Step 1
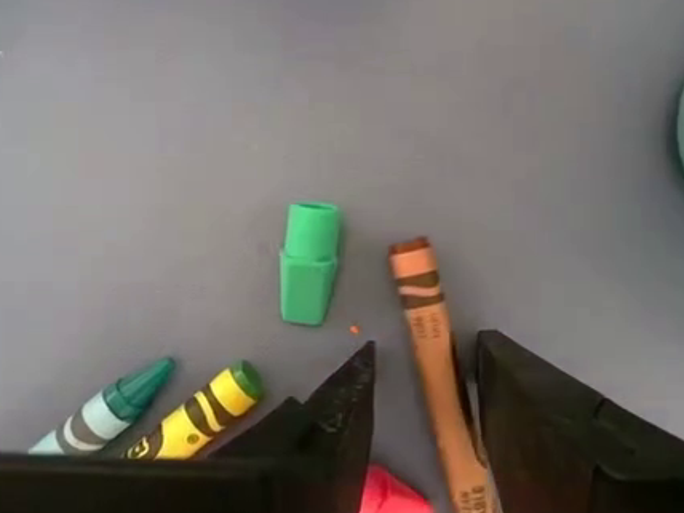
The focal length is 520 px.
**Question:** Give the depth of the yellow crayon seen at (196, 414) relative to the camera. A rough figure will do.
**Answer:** approximately 9 cm

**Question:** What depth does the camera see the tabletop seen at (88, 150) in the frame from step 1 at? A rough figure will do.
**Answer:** approximately 10 cm

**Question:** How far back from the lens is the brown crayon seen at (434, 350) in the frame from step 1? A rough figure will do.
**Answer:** approximately 10 cm

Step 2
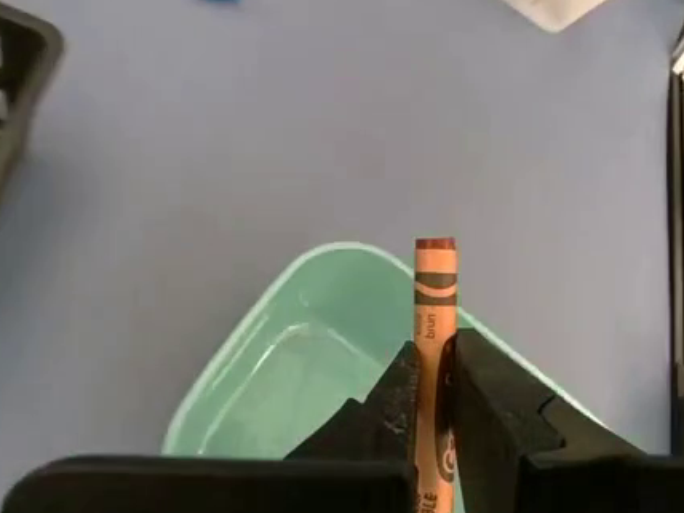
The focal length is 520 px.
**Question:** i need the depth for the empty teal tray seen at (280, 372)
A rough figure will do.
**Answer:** approximately 21 cm

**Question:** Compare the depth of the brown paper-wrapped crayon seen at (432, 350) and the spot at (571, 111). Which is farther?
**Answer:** the spot at (571, 111)

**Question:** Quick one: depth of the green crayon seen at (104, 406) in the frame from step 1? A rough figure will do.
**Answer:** approximately 9 cm

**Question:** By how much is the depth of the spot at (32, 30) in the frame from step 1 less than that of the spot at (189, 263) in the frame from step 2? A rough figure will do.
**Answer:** 11 cm

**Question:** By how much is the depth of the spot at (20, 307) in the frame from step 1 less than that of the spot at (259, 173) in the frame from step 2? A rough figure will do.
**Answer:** 14 cm

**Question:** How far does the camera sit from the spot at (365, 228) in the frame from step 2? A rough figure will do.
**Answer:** approximately 25 cm

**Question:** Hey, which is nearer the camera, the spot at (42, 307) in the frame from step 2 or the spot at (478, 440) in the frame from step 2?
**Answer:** the spot at (478, 440) in the frame from step 2

